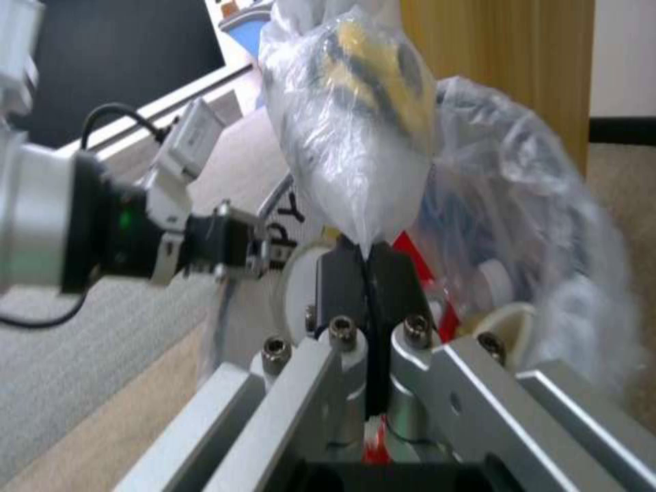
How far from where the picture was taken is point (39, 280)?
0.195 meters

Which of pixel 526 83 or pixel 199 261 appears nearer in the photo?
pixel 199 261

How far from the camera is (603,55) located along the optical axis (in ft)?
2.560

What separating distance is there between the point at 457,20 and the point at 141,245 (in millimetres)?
402

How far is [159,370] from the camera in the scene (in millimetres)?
903

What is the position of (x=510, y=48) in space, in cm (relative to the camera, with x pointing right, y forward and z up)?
(26.2, 47.3, 21.1)

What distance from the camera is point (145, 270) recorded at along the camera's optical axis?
0.226m

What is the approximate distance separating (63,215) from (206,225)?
0.082 m

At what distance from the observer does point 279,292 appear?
292mm

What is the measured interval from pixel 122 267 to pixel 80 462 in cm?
80.7

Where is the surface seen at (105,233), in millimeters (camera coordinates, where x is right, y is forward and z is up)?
(-140, 207, 5)

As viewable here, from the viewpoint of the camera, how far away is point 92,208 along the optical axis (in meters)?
0.202

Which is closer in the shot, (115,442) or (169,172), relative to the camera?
(169,172)

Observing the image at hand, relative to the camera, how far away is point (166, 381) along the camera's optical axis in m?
0.863

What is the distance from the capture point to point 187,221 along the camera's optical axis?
235 mm

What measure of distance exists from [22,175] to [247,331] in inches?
6.47

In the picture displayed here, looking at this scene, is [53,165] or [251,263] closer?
[53,165]
